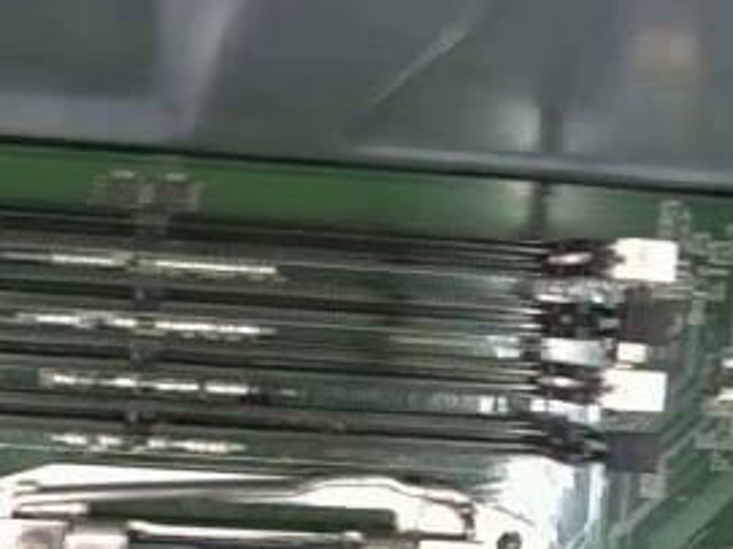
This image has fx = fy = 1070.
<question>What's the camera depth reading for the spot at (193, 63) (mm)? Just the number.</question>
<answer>134</answer>
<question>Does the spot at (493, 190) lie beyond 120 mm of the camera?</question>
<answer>yes</answer>
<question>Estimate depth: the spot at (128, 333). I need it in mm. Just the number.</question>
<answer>178</answer>
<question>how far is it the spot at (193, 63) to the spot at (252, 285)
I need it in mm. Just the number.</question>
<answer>56</answer>
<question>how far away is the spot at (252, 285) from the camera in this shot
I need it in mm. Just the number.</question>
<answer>182</answer>
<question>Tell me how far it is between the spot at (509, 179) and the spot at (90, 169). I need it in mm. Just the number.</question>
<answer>72</answer>
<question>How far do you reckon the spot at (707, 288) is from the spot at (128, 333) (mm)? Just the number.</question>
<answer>103</answer>
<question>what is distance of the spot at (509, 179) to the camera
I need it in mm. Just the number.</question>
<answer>193</answer>
